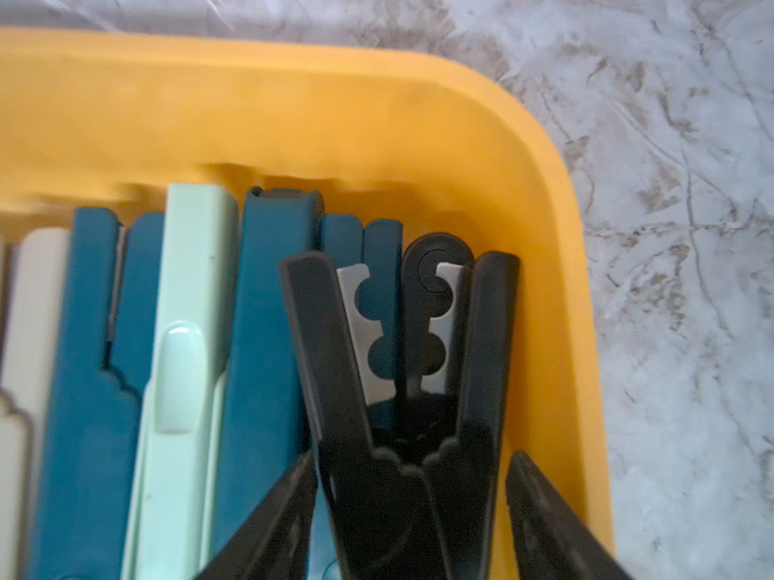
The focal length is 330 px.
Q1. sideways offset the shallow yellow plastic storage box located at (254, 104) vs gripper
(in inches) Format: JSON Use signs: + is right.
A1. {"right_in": -2.0}

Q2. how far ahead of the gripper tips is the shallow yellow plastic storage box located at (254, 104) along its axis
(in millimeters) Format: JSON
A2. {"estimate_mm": 52}

